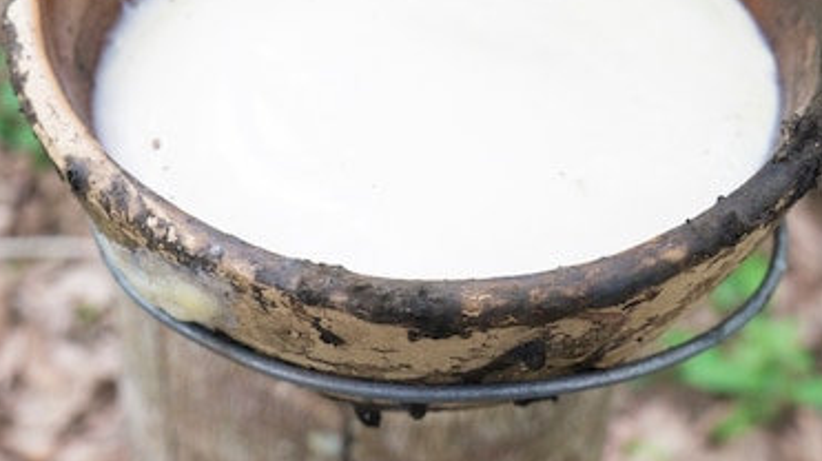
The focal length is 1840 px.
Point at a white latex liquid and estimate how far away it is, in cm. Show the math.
Pixel: (439, 85)
Edges: (100, 85), (772, 91)
Size in pixels = √((772 − 100)² + (91 − 85)²) = 672 px
Real size ≈ 12.0 cm
Distance = focal length × real size / size in pixels = 1840 × 12.0 / 672 = 32.9 cm
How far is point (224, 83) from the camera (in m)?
0.330
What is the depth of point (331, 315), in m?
0.281
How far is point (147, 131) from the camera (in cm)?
32.5
